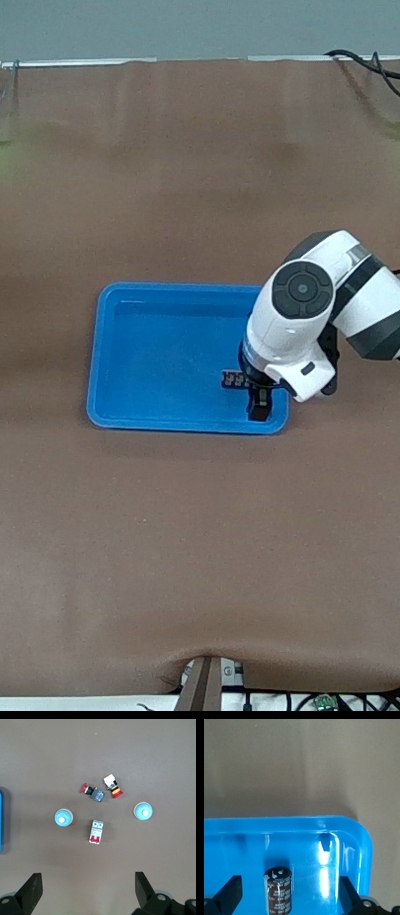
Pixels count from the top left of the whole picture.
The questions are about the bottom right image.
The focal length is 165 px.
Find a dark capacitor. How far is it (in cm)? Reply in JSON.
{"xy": [279, 892], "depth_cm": 16.7}
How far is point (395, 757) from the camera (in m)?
0.165
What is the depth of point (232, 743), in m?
0.162
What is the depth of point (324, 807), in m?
0.178
